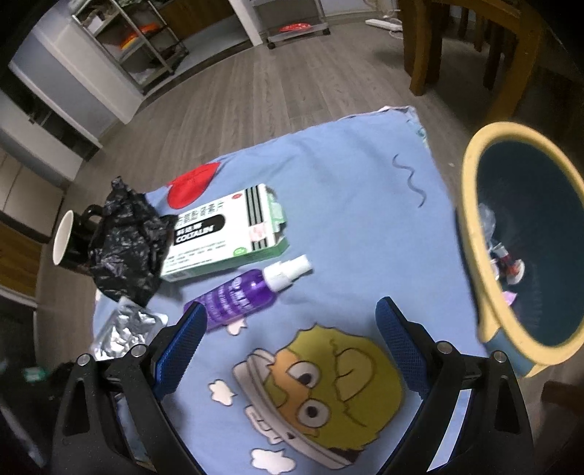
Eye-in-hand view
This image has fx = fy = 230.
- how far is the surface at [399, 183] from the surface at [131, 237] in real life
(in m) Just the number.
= 0.271
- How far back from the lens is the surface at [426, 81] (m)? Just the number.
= 0.496
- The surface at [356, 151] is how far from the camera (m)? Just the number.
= 0.207
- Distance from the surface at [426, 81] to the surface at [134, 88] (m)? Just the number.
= 2.061
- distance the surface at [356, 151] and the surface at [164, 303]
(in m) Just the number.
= 0.272
